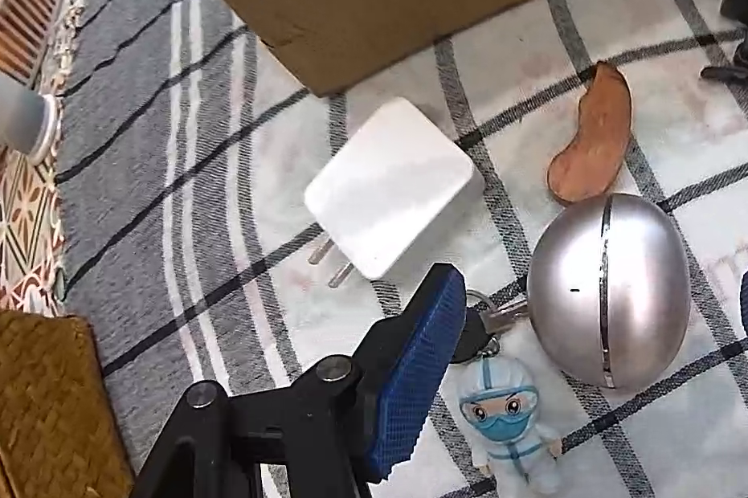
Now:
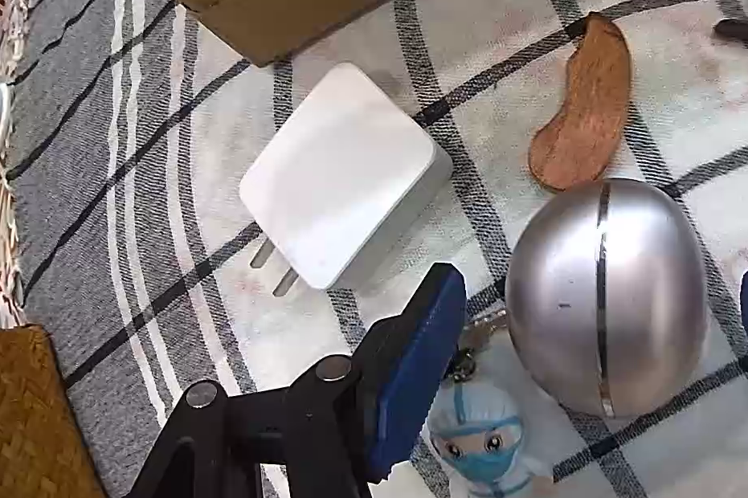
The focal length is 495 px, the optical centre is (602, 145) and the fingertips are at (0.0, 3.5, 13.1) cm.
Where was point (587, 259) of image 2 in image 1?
[592, 260]
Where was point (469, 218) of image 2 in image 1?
[497, 227]
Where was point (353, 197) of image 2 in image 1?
[403, 206]
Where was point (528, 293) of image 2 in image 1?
[544, 288]
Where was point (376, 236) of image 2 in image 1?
[420, 239]
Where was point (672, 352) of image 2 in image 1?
[663, 338]
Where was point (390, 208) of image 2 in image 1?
[433, 216]
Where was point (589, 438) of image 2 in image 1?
[592, 413]
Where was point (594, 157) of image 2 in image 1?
[601, 177]
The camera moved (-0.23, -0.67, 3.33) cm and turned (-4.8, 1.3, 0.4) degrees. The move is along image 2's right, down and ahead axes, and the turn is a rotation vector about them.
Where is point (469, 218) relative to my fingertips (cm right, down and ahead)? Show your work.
Match in image 1: (497, 227)
Lens distortion: small
Without the rotation = (497, 227) rotated by (4.8, -1.3, -0.4) degrees = (487, 186)
Parallax in y = 186 - 218 = -32 px
Pixels from centre = 186 - 145 = 41 px
Depth = (focal length * move down - pixels from centre * move ahead) / parallax = (495 * (-0.67) - 41 * 3.33) / (-32) = (-331.65 - 136.53) / (-32) = -468.18 / (-32) = 14.6 cm
Right of the camera: about -4.1 cm
Down from the camera: about 2.3 cm
From the fingertips = (right, down, depth) - fingertips = (-4.1, 2.3, 14.6) - (0.0, 3.5, 13.1) = (-4.1, -1.2, 1.5) cm
Would the fingertips close on that exact spot? no
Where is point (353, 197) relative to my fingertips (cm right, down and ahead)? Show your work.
Match in image 1: (403, 206)
Lens distortion: too large to triangulate
Depth by eye: about 11.8 cm
Right of the camera: about -6.5 cm
Down from the camera: about 1.4 cm
From the fingertips = (right, down, depth) - fingertips = (-6.5, 1.4, 11.8) - (0.0, 3.5, 13.1) = (-6.5, -2.1, -1.3) cm
Would the fingertips close on that exact spot? no
